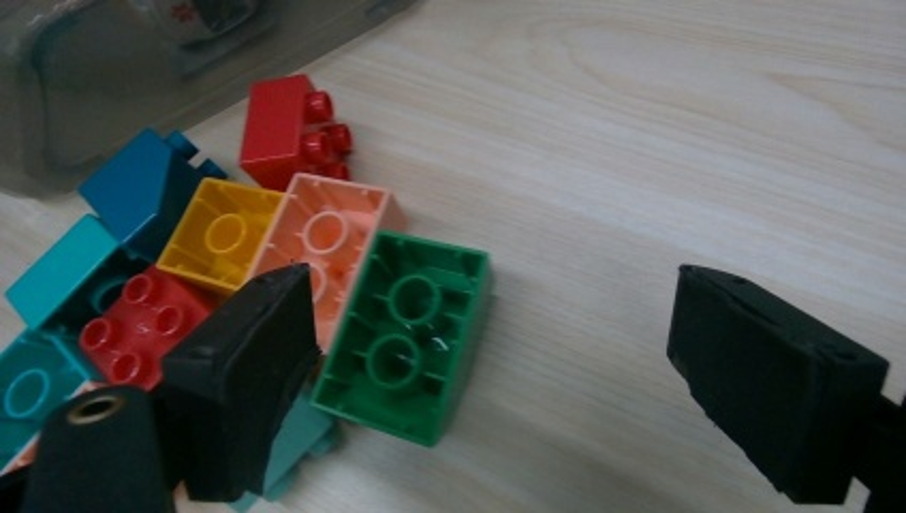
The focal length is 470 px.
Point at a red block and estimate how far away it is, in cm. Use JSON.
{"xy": [293, 140], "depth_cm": 13.5}
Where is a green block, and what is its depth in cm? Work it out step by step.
Pixel: (392, 383)
Endpoints: (376, 426), (440, 242)
Apparent size = sqrt((440 - 376)^2 + (426 - 242)^2) = 195 px
True size ≈ 4.8 cm
Depth = focal length * true size / apparent size = 470 * 4.8 / 195 = 11.6 cm
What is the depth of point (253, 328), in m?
0.07
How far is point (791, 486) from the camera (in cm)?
6.4
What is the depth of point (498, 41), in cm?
17.7
